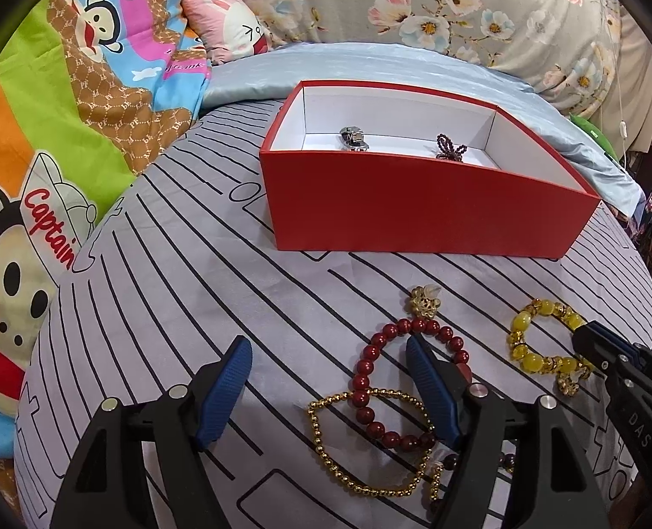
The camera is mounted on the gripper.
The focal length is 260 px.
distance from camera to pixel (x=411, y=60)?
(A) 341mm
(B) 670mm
B
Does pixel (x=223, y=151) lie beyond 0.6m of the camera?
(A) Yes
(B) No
B
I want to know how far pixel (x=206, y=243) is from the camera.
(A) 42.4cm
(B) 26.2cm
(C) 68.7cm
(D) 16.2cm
D
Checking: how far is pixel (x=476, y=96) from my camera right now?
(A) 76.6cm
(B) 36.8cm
B
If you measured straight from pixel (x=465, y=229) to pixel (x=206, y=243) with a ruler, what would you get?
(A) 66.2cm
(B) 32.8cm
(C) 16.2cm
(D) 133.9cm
C
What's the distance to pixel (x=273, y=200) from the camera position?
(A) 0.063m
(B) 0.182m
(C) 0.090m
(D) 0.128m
D
